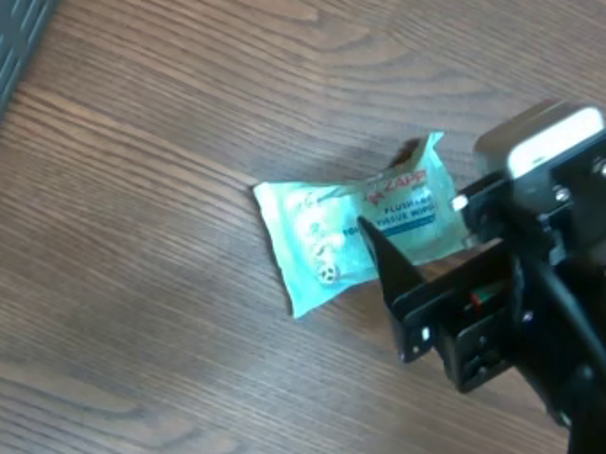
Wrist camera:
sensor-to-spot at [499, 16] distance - 40.8cm
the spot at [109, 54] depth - 36.1cm
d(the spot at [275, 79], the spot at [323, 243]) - 11.4cm
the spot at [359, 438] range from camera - 38.2cm
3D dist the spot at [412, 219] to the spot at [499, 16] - 16.3cm
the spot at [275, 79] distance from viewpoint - 37.9cm
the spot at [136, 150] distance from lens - 36.2cm
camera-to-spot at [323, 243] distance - 35.5cm
